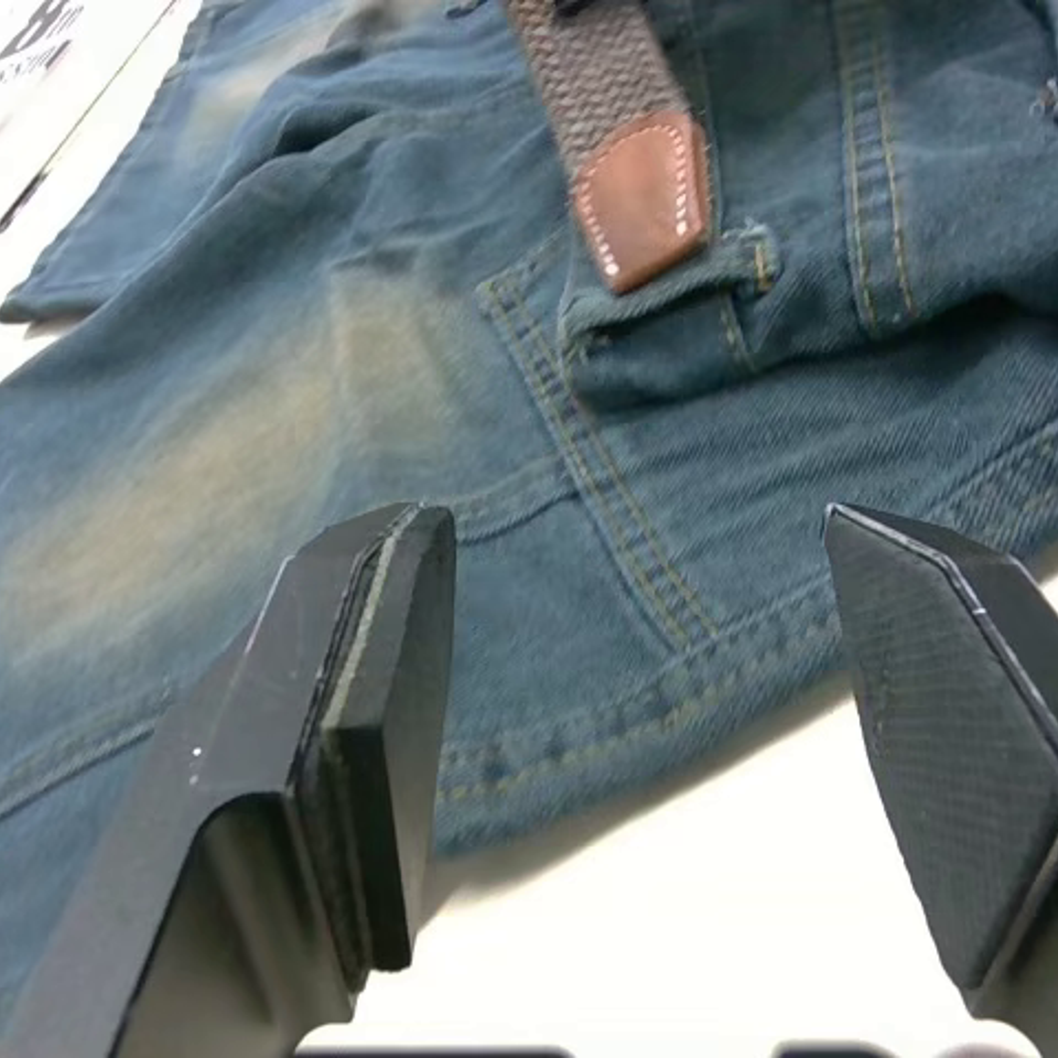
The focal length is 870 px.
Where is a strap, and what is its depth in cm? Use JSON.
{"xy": [629, 133], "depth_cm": 20.2}
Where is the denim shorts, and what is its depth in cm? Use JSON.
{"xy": [966, 309], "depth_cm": 16.9}
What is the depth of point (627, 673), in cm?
16.3
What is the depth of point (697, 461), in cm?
17.9
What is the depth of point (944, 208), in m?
0.169
